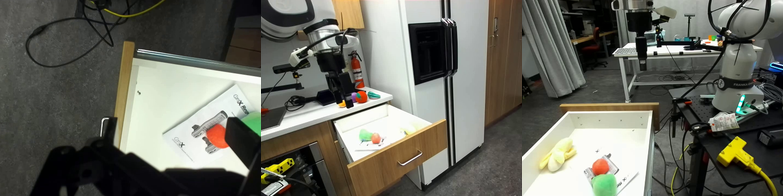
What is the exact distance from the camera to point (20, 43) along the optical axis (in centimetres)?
117.5

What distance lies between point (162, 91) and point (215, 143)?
17.5 cm

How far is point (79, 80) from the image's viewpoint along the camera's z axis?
1.226 m

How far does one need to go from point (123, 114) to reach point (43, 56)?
101.2cm

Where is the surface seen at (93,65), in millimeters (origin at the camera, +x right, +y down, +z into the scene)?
(-219, -192, 1189)

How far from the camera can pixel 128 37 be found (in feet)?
3.667

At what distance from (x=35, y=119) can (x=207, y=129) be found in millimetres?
1195

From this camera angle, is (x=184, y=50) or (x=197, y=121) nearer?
(x=197, y=121)

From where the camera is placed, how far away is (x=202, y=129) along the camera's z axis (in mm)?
485

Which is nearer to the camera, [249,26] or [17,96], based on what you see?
[249,26]

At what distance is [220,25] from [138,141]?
2.918 ft

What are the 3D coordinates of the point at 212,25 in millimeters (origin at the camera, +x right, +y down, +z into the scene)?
(445, -392, 1077)

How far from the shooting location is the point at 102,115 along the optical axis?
1.301m

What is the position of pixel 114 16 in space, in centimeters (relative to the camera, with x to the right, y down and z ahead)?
(-8.3, -44.5, 108.5)

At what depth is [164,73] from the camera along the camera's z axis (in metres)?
0.444

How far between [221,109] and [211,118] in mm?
30

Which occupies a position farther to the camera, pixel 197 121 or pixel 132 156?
pixel 197 121

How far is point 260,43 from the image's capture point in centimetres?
75.1

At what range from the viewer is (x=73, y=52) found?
1170 mm

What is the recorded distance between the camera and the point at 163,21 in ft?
3.545

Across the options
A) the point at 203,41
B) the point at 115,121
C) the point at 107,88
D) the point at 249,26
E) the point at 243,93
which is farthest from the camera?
the point at 107,88

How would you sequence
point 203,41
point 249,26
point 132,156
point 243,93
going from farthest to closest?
point 203,41 → point 249,26 → point 243,93 → point 132,156

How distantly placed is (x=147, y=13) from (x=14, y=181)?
154.3 centimetres
